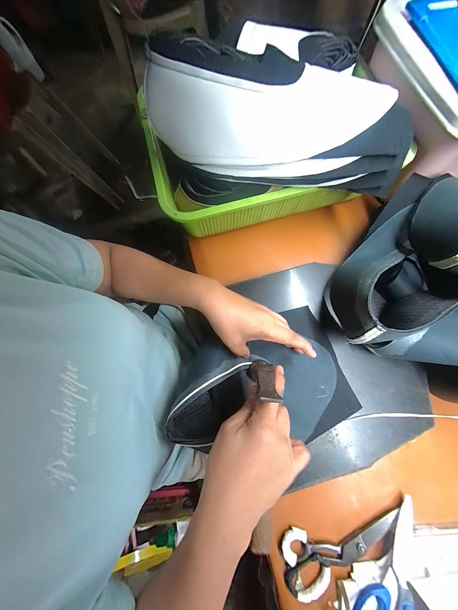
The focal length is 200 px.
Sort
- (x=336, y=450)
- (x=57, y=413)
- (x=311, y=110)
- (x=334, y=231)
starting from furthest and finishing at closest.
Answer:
(x=334, y=231), (x=336, y=450), (x=311, y=110), (x=57, y=413)

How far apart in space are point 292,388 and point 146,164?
132.7 centimetres

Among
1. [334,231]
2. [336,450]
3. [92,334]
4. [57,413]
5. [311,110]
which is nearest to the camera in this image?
[57,413]

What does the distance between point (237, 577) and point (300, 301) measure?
66.4 cm

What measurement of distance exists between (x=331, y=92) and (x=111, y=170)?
1.268m

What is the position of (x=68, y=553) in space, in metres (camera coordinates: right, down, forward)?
(-0.125, 0.194, 0.156)

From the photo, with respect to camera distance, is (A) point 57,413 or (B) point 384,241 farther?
(B) point 384,241

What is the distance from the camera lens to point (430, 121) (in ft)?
0.926

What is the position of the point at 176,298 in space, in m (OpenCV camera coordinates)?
(-0.075, -0.009, 0.287)

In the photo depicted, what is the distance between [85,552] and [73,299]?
224 millimetres

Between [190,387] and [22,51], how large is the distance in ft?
6.611

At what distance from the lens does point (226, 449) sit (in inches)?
7.72

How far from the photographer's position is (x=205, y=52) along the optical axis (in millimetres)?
232

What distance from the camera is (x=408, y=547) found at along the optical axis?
0.873 feet

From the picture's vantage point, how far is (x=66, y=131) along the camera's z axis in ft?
3.470

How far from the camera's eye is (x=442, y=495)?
288mm

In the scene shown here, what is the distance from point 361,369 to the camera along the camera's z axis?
0.317 metres

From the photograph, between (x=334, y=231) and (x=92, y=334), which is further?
(x=334, y=231)

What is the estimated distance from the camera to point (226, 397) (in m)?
0.314

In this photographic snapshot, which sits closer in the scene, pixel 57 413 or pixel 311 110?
pixel 57 413

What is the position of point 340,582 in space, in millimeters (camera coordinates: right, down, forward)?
(148, 369, 265)

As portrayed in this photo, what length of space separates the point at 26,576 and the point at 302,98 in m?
0.485

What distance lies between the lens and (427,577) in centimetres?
24.7
